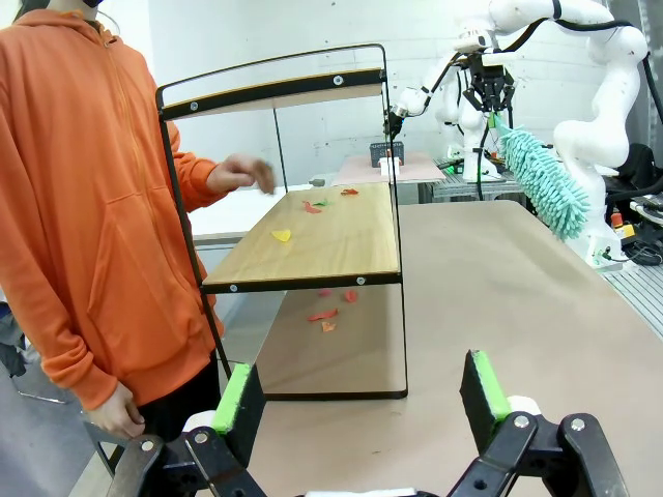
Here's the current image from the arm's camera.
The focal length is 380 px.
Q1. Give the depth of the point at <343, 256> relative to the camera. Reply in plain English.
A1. That's 0.388 m.

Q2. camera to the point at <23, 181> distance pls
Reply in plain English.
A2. It's about 0.333 m away.

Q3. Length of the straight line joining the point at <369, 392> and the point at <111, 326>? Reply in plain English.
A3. Straight line: 0.362 m.

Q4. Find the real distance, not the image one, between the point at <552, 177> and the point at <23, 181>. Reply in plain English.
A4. It comes to 0.802 m.

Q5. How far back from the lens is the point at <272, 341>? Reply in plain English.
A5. 0.545 m, roughly.

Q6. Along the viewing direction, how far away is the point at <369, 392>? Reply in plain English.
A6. Its depth is about 0.408 m.

